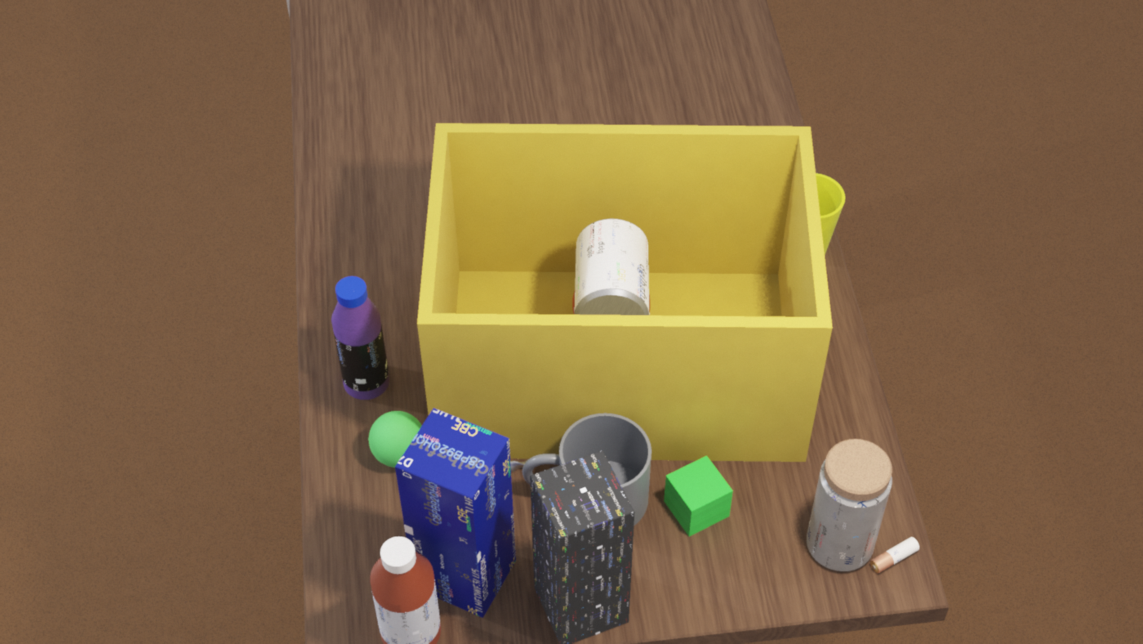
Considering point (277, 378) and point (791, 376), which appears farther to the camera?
point (277, 378)

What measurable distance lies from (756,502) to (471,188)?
440 mm

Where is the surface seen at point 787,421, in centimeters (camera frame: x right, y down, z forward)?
(21.3, 9.8, 160.8)

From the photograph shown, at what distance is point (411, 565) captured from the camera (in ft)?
4.70

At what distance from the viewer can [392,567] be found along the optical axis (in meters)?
1.42

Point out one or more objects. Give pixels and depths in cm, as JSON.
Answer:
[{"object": "can", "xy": [611, 270], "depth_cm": 160.4}, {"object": "ball", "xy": [393, 436], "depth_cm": 161.9}]

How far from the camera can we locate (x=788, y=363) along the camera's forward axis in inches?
60.38

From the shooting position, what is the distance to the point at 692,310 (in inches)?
70.21

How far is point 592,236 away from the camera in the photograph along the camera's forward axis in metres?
1.65

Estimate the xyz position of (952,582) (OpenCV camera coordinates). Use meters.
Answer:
(0.609, 0.416, 2.608)

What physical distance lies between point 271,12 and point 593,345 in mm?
2167

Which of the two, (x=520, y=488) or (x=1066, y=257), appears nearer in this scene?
(x=520, y=488)

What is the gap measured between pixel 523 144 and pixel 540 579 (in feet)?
1.45

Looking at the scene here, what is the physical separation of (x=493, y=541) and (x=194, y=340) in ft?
5.10

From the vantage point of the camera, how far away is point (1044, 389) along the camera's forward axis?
284.5cm

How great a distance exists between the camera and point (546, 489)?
55.47 inches

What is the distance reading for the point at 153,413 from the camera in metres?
2.82

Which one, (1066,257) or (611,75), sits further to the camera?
(1066,257)
